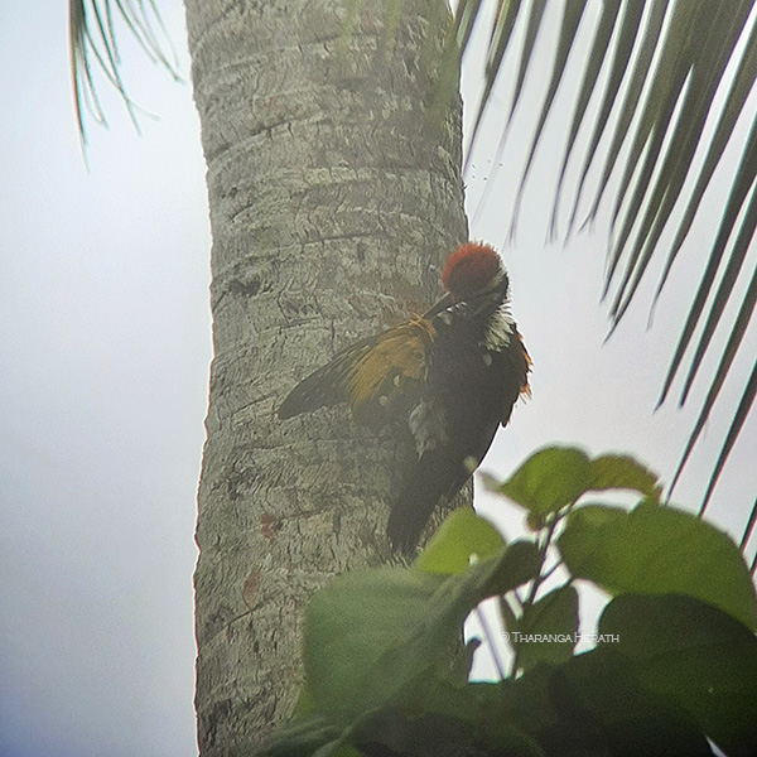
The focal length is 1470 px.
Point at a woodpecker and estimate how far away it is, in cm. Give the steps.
Pixel: (433, 384)
Edge pixels: (387, 535), (496, 252)
Size in pixels = sqrt((496 - 387)**2 + (535 - 252)**2) = 303 px
Real size ~ 21.0 cm
Distance = focal length * real size / size in pixels = 1470 * 21.0 / 303 = 101.9 cm
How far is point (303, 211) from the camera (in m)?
1.070
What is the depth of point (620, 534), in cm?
63.0
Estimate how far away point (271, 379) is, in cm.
104.8
